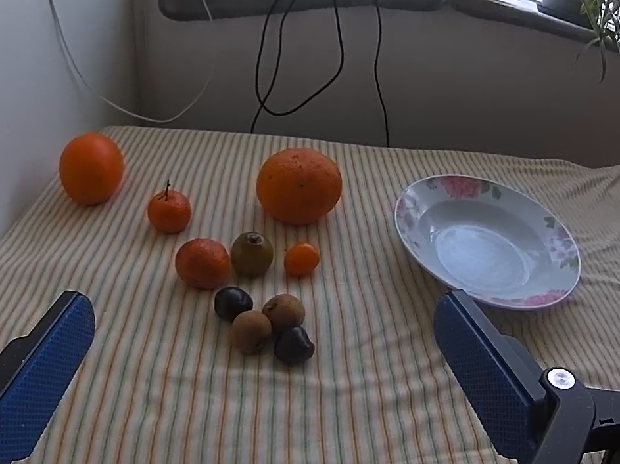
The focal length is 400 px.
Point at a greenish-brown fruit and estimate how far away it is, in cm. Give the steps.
Location: (252, 254)
Opposite edges: (251, 232), (251, 277)
Span in the image = 277 - 232 = 45 px
True span ≈ 3.5 cm
Distance = focal length · true span / span in the image = 400 · 3.5 / 45 = 31.1 cm
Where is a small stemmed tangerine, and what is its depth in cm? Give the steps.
Location: (169, 211)
Opposite edges: (152, 197), (186, 227)
Span in the image = √((186 - 152)² + (227 - 197)²) = 45 px
True span ≈ 3.8 cm
Distance = focal length · true span / span in the image = 400 · 3.8 / 45 = 33.8 cm
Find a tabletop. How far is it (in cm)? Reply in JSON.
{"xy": [208, 449], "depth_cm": 18.0}
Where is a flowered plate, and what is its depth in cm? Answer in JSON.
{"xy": [556, 246], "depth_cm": 29.3}
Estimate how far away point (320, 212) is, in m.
0.34
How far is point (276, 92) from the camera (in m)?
0.59
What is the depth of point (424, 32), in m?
0.54
